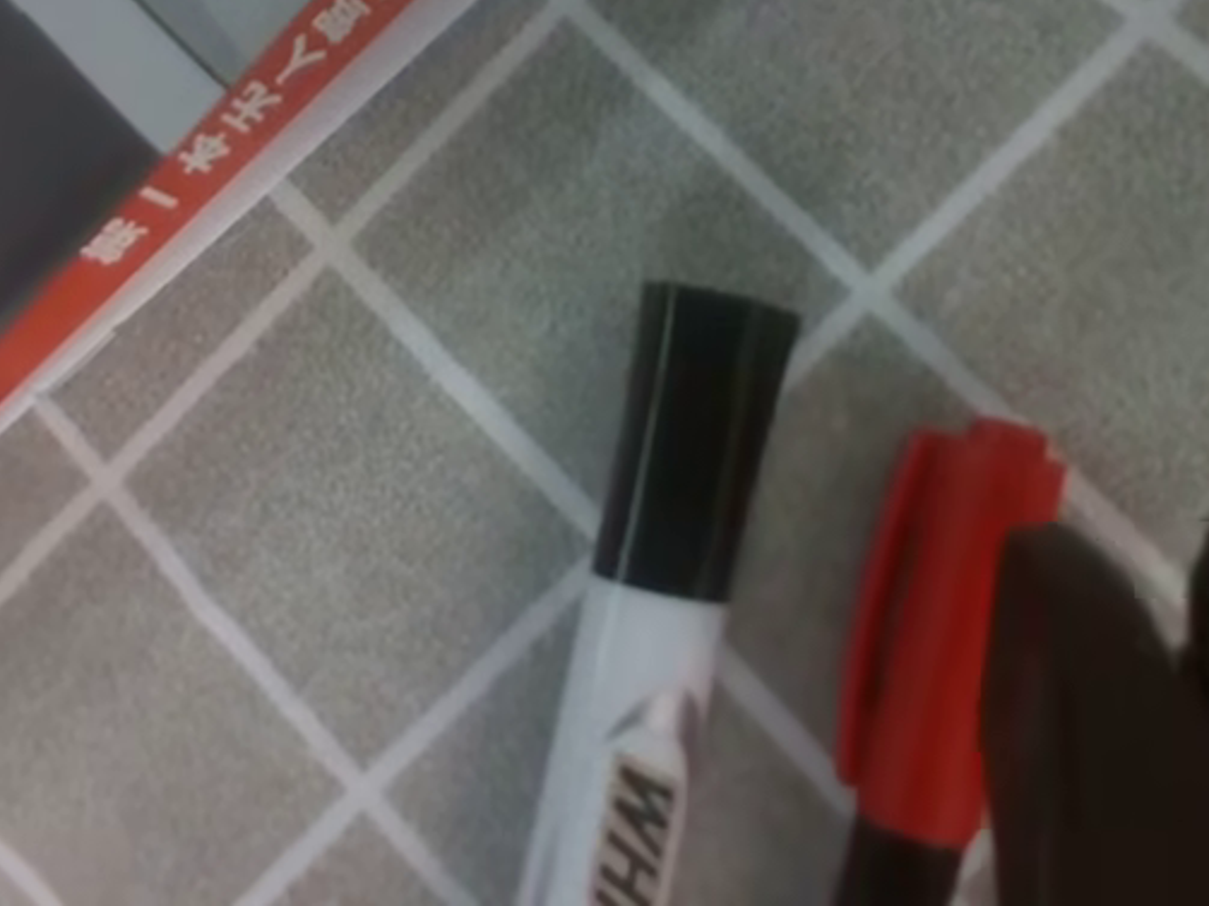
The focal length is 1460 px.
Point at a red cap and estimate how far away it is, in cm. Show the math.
Pixel: (945, 594)
Edges: (890, 828), (991, 420)
Apparent size = √((991 − 890)² + (828 − 420)²) = 420 px
Actual size ≈ 4.1 cm
Distance = focal length × actual size ÷ apparent size = 1460 × 4.1 ÷ 420 = 14.3 cm
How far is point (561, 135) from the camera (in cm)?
16.2
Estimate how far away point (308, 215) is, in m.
0.169
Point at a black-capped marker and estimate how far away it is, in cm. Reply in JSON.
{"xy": [669, 477], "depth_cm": 14.5}
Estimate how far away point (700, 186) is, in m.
0.158
